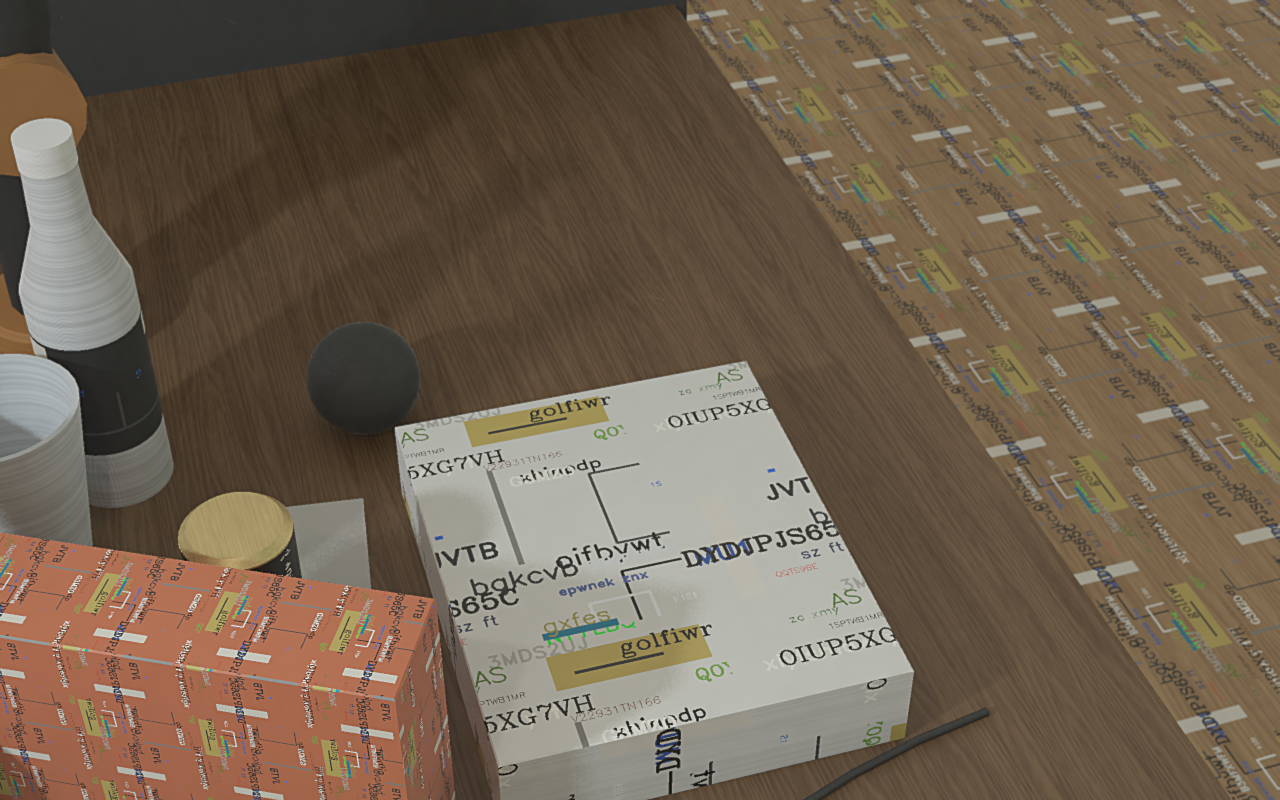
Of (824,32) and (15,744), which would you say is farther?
(824,32)

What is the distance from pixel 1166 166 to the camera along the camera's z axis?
291.6 cm

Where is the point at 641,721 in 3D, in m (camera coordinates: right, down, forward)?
(0.001, 0.152, 0.900)

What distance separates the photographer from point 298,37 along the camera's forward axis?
57.26 inches

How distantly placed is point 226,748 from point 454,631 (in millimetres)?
162

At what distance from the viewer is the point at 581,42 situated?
1.493m

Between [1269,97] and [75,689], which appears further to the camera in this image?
[1269,97]

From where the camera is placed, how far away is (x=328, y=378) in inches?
43.06

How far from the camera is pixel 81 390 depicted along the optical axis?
3.379 ft

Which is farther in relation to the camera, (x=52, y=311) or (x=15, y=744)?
(x=52, y=311)

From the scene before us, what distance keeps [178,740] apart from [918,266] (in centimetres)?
201.2

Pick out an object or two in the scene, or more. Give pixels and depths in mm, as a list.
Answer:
- box [645,591]: 965 mm
- ball [363,378]: 1090 mm

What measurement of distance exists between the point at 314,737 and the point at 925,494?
0.429 m

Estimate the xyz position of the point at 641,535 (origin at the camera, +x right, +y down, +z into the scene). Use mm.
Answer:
(1, 71, 996)

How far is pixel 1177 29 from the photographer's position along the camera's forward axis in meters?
3.240

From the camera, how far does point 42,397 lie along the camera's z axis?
1.020m

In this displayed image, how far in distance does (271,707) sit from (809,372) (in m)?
0.485

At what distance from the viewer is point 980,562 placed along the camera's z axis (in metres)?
1.054
